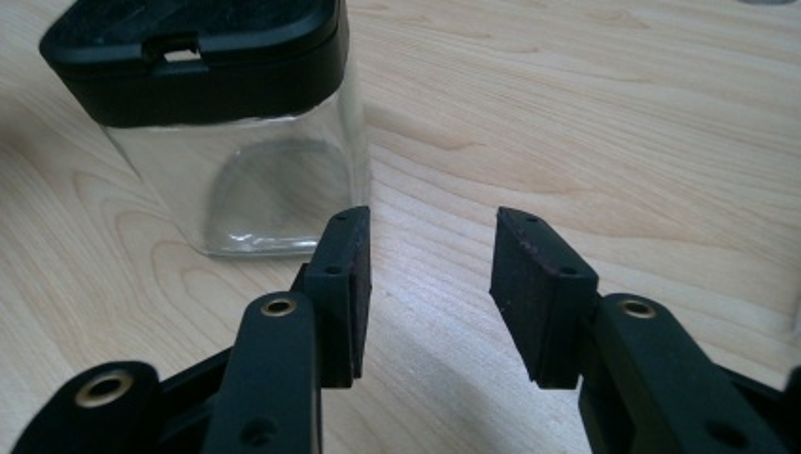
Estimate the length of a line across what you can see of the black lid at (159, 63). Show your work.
Real size ~ 6.7 cm
Edge pixels: (50, 63), (344, 63)
Size in pixels = 344 - 50 = 294 px
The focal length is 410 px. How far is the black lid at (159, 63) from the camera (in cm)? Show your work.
Depth = focal length * real size / size in pixels = 410 * 6.7 / 294 = 9.3 cm
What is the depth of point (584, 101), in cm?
21.2
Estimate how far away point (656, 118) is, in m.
0.200
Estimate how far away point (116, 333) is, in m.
0.143
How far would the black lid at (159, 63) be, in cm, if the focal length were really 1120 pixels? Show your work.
Depth = focal length * real size / size in pixels = 1120 * 6.7 / 294 = 25.5 cm
